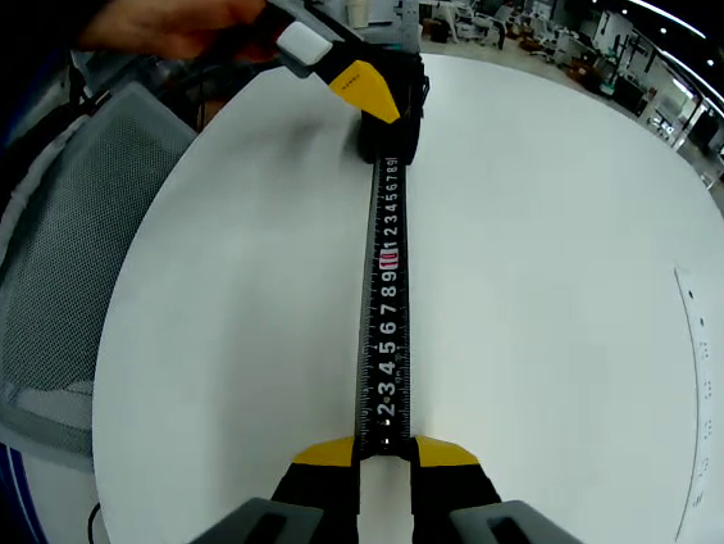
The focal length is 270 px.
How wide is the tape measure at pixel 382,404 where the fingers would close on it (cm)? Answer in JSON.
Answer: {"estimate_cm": 2.2}
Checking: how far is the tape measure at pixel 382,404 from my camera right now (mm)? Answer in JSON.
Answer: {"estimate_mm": 118}
